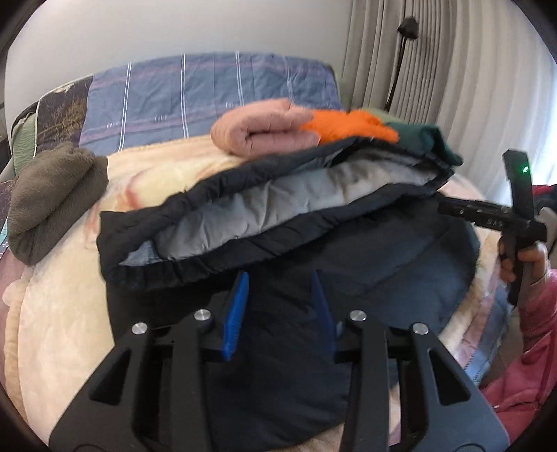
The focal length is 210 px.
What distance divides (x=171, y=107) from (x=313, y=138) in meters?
0.788

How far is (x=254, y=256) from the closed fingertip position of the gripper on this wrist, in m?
0.020

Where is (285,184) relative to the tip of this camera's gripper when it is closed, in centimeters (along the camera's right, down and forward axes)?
(0.5, -6.2, 3.0)

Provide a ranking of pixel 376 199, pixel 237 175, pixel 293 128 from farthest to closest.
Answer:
1. pixel 293 128
2. pixel 376 199
3. pixel 237 175

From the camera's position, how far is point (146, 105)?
78.2 cm

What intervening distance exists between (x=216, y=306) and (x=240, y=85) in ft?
3.911

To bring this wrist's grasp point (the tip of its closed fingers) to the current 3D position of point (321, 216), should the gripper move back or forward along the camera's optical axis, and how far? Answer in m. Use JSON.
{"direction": "forward", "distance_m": 0.027}

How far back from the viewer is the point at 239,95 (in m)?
0.981

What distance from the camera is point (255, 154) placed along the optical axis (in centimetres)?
44.5

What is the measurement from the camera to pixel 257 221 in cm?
14.4

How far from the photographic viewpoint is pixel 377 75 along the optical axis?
1.174m

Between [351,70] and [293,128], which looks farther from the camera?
[351,70]

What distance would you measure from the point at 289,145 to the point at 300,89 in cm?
90.6

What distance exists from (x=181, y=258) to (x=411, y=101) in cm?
151.5

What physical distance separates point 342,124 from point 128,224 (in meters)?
0.545

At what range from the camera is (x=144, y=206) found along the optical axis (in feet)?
0.940

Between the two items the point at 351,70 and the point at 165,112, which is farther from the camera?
the point at 351,70

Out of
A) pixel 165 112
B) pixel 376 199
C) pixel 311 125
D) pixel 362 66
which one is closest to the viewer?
pixel 376 199

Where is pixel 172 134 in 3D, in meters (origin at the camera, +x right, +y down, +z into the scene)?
(-0.484, -0.395, 0.837)

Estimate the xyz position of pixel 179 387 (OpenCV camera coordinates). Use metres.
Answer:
(-0.027, 0.044, 0.040)

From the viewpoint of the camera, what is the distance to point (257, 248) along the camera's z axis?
135mm

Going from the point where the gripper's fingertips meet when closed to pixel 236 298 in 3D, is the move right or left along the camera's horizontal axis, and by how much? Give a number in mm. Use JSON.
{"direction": "left", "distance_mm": 18}

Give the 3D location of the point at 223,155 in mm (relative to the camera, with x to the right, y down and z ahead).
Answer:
(-123, -145, 451)

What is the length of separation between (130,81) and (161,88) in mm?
196

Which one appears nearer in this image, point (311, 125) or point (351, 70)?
point (311, 125)

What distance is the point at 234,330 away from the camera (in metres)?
0.075

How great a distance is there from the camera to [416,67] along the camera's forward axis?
34.53 inches
